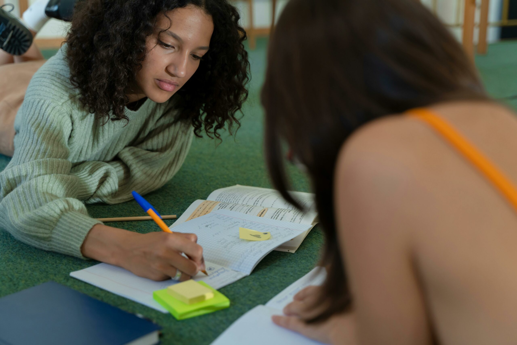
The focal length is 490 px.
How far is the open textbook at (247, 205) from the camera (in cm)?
122.6
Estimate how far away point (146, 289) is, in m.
0.88
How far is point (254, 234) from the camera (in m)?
1.02
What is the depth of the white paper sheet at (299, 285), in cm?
84.0
